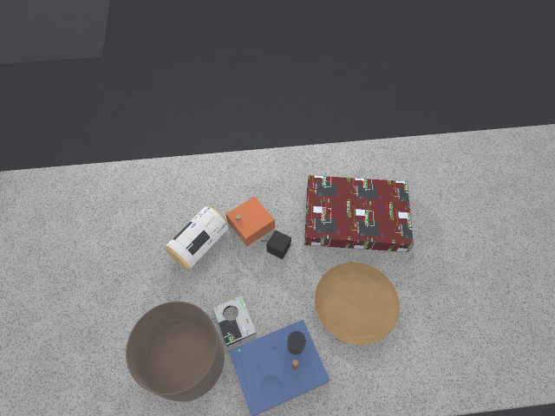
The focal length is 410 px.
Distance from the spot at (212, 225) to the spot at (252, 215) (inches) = 3.5 in
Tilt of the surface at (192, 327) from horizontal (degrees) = 1 degree
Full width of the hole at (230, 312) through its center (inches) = 1.2 in
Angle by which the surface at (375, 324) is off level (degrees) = 0 degrees
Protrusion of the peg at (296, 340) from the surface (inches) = 1.6 in
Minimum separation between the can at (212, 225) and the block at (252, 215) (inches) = 0.3 in
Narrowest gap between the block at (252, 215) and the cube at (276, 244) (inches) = 0.8 in
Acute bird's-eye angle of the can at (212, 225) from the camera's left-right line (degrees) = 52 degrees
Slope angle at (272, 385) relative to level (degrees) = 0 degrees
